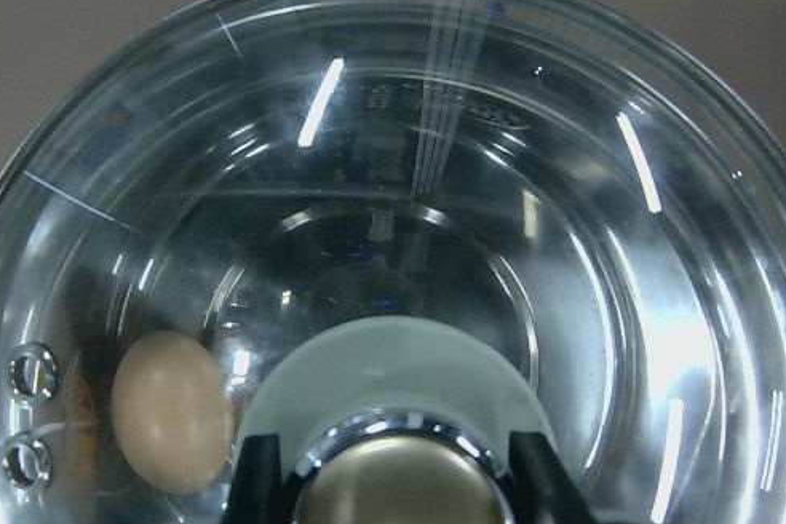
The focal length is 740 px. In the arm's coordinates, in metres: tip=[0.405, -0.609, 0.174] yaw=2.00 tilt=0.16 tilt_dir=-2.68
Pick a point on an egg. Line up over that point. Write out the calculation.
Egg: pixel (171, 414)
Where the gripper would land: (391, 475)
Gap right in the picture ≈ -0.066 m
Gap up in the picture ≈ -0.003 m
Picture right, in the arm's axes = (cos(yaw), sin(yaw)) = (cos(2.00), sin(2.00)) = (-0.416, 0.909)
Picture up, in the arm's axes = (-sin(yaw), cos(yaw)) = (-0.909, -0.416)
Move = gap right × picture right + gap up × picture up = -0.066 × (-0.416, 0.909) + (-0.003) × (-0.909, -0.416) = (0.030, -0.059) m
Goal = tip + move = (0.405, -0.609) + (0.030, -0.059) = (0.435, -0.668) m
Distance to move = √(0.030² + (-0.059)²) = 0.066 m
Lined up before the move (within 0.02 m)? 0.066 ≥ 0.02, so no
